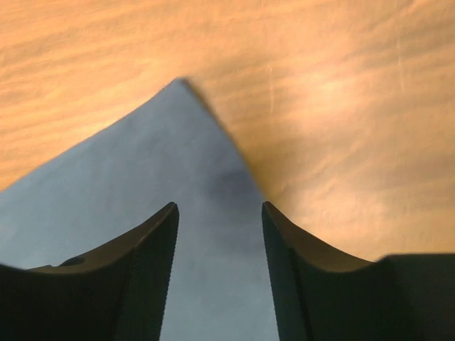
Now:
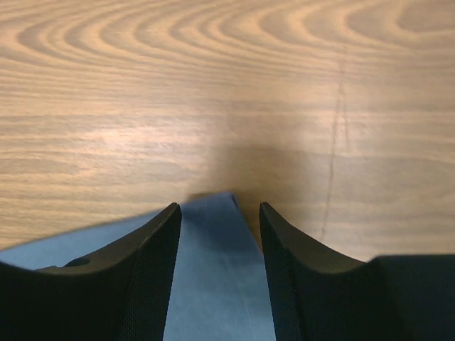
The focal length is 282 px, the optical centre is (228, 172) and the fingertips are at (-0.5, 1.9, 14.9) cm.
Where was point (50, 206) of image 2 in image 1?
[30, 133]
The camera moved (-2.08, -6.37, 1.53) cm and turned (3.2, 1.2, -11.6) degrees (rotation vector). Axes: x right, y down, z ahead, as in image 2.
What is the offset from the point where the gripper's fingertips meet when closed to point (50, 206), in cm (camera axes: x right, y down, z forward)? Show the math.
Same point in image 1: (30, 133)
Lens distortion: small
Without the rotation = (30, 133) rotated by (-3.2, -1.2, 11.6) degrees = (34, 109)
Parallax in y = 109 - 206 = -97 px
Pixels from centre = 109 - 172 = -63 px
Depth = (focal length · move down - pixels from centre · move ahead) / parallax = (282 · (-6.37) - (-63) · 1.53) / (-97) = (-1796.34 - (-96.39)) / (-97) = -1699.95 / (-97) = 17.5 cm
Right of the camera ≈ -11.2 cm
Down from the camera ≈ 2.1 cm
Offset = (right, down, depth) - fingertips = (-11.2, 2.1, 17.5) - (-0.5, 1.9, 14.9) = (-10.7, 0.2, 2.6) cm
Between the fingers? no
